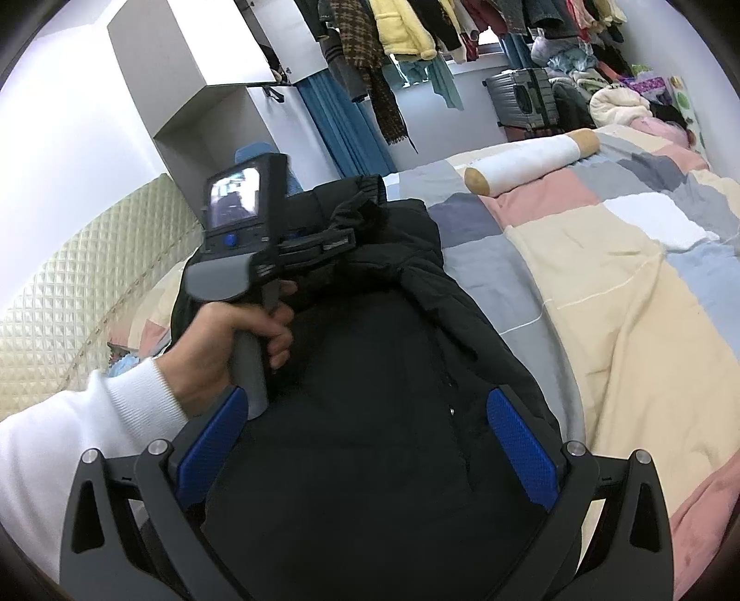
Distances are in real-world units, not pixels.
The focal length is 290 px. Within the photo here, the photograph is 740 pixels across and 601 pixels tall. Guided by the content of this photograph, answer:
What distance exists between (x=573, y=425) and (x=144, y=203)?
151.3 centimetres

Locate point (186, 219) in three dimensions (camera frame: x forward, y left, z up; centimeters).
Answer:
(116.6, 89.4, 42.4)

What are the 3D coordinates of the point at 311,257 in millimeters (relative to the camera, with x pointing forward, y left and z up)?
(233, 46, 40)

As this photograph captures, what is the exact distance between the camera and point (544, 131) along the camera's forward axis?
4.140 feet

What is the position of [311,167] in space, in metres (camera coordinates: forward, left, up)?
(1.701, 0.362, 0.907)

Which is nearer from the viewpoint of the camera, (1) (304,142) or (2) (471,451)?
(2) (471,451)

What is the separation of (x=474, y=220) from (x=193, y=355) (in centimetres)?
44.3

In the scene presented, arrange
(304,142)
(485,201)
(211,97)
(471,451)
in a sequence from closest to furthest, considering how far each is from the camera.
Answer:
(471,451)
(485,201)
(211,97)
(304,142)

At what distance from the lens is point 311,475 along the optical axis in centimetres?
17.3

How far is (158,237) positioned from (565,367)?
55.89 inches

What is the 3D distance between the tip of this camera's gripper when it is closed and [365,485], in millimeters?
88

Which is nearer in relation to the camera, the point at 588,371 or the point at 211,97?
the point at 588,371

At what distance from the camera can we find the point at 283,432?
0.690 ft

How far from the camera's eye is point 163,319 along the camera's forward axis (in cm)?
69.7

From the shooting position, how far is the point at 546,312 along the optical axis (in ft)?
0.80

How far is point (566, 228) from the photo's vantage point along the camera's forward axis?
32.9cm

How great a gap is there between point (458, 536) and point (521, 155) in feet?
2.00

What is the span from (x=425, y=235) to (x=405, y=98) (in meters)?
2.03

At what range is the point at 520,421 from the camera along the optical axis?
0.08 m

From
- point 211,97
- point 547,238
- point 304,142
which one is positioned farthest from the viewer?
point 304,142

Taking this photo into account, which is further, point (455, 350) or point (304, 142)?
point (304, 142)

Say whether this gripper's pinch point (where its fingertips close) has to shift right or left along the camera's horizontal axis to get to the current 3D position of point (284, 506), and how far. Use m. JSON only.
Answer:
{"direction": "left", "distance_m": 0.058}

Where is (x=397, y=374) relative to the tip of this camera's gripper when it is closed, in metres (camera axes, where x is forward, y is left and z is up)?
(0.103, -0.025, -0.021)

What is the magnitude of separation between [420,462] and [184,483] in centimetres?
14.8

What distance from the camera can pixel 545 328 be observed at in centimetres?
23.6

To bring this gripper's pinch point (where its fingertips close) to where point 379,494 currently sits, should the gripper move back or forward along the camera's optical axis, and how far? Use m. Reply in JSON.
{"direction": "forward", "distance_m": 0.023}

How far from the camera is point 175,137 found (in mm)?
1115
